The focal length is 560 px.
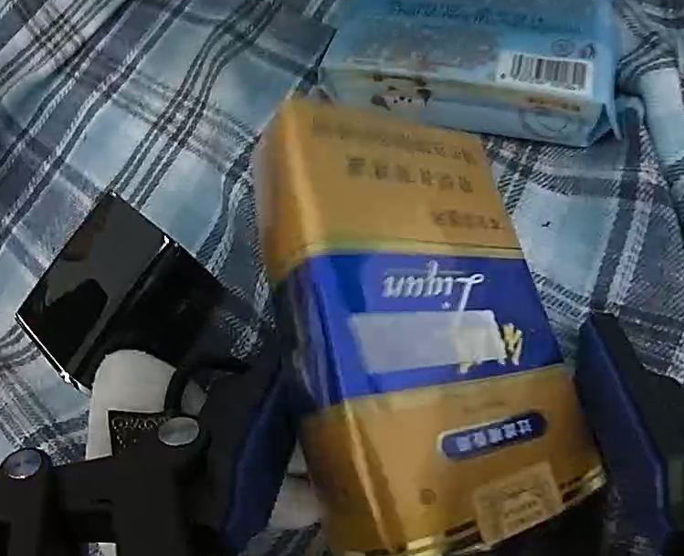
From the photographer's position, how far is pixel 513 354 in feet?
0.330

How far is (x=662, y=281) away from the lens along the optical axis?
11.4cm

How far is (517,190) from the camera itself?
13.8 cm

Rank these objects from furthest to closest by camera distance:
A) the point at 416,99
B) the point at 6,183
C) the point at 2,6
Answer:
the point at 2,6, the point at 6,183, the point at 416,99

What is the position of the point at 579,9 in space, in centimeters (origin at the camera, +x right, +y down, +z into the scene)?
(6.3, -7.1, 12.8)

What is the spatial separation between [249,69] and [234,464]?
133 millimetres

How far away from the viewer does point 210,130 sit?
0.543 feet

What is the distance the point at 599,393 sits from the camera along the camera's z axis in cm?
9.4

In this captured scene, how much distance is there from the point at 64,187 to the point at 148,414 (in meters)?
0.101

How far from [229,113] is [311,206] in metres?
0.084

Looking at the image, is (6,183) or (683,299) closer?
(683,299)

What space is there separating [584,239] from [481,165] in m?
0.033

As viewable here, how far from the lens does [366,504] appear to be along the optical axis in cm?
8.0

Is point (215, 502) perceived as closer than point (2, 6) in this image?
Yes

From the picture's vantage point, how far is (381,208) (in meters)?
0.104

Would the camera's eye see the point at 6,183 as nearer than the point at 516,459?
No

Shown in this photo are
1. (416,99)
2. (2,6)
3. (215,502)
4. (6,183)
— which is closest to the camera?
(215,502)

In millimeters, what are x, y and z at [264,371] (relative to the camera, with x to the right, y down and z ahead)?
(-14, 17, 98)

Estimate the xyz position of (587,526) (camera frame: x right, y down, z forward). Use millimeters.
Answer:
(48, 55, 102)

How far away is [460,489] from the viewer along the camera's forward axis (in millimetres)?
83

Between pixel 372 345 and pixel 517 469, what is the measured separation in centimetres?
3.3

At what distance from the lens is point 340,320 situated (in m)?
0.089

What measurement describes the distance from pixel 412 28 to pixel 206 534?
12.8 cm
